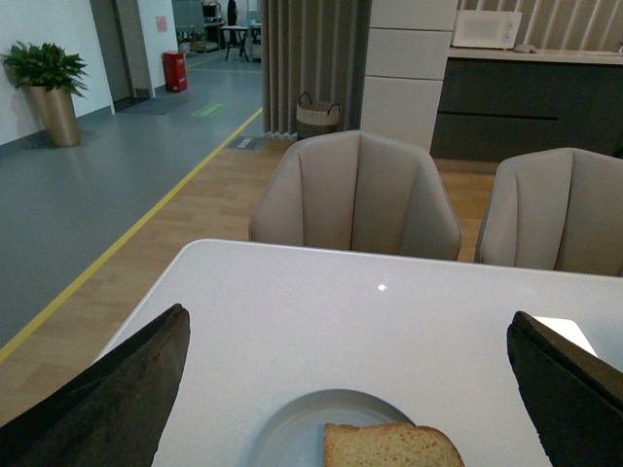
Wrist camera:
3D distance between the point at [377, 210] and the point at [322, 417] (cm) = 58
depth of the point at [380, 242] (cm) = 97
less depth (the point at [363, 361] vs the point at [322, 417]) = point at [322, 417]
